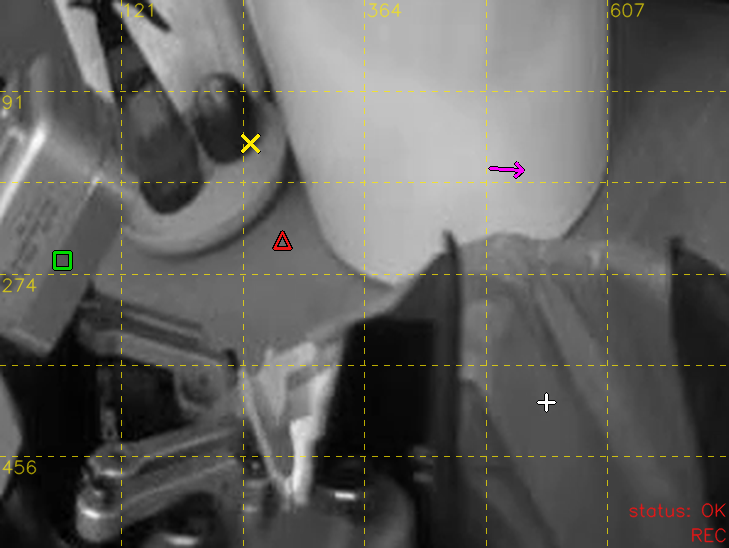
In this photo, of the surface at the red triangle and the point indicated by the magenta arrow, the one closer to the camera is the point indicated by the magenta arrow.
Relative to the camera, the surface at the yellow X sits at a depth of 1.002 m.
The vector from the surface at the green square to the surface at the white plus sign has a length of 0.140 m.
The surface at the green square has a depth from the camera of 0.196 m.
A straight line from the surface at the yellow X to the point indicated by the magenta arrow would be 0.395 m long.
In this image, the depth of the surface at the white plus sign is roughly 0.244 m.
